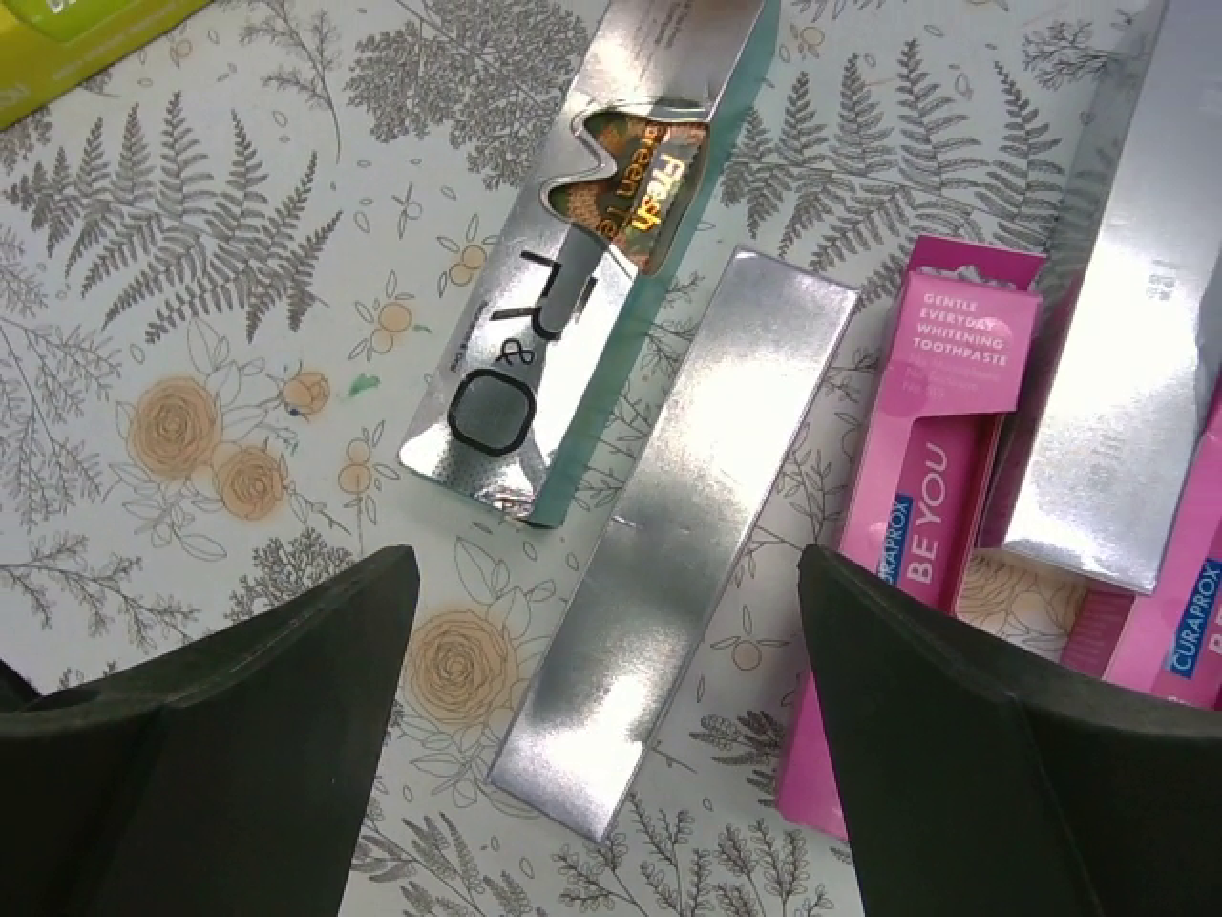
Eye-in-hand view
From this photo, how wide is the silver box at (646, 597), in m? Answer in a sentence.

For the silver box at (646, 597), the width is 0.035 meters.

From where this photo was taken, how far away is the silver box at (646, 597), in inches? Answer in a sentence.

From the lens, the silver box at (646, 597) is about 8.1 inches away.

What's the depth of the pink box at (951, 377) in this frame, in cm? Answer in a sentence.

Seen from the camera, the pink box at (951, 377) lies at a depth of 20.8 centimeters.

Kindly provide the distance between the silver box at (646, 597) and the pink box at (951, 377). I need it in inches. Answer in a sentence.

The silver box at (646, 597) and the pink box at (951, 377) are 4.1 inches apart.

